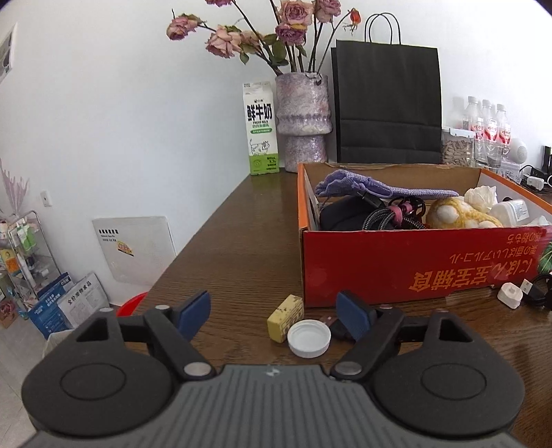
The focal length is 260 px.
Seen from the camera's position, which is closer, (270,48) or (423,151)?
(270,48)

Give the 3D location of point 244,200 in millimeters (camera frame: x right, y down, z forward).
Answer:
(-54, -54, 462)

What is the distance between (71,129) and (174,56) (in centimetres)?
55.4

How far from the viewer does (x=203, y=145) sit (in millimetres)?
712

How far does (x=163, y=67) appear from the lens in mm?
613

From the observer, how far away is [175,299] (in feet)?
0.741

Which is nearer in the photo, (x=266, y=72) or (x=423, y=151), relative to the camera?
(x=423, y=151)

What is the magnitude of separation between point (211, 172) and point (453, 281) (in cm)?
69.8

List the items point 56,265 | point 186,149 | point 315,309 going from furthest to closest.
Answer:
point 56,265, point 186,149, point 315,309

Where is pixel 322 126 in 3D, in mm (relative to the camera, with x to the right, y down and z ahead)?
(108, -234, 541)

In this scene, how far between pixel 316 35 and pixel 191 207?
2.059 ft

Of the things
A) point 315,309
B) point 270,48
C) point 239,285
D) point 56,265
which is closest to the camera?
point 315,309

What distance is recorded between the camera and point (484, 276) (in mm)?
169

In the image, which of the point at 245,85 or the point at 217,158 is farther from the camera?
the point at 217,158

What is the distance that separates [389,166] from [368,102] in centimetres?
24.3

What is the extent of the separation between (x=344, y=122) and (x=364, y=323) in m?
0.526

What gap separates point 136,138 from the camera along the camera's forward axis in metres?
0.730

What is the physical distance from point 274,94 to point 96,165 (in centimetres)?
73.0

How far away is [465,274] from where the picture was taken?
0.170 metres

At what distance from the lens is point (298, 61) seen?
1.557 feet

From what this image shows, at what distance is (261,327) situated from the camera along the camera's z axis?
0.189 m

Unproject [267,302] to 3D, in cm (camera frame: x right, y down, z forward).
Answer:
(-0.5, 6.1, 21.5)

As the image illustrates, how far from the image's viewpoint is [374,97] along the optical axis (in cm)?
49.2
